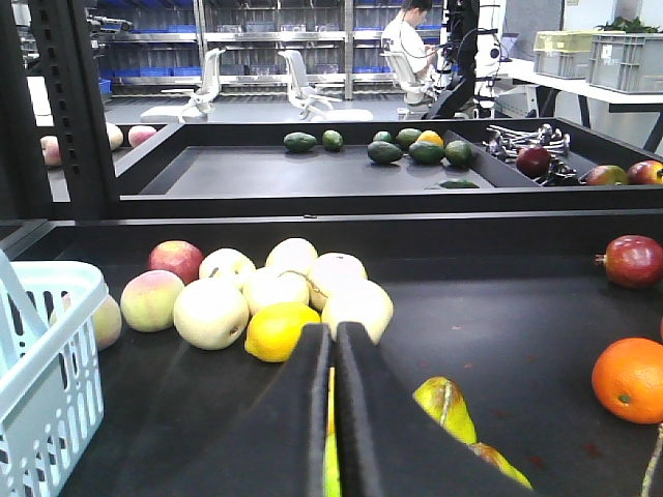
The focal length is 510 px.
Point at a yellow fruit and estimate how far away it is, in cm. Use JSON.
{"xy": [275, 326], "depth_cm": 56.6}
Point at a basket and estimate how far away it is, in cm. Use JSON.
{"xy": [52, 404], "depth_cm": 39.5}
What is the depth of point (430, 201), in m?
0.92
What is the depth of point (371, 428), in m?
0.07
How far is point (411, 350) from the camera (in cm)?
60.8
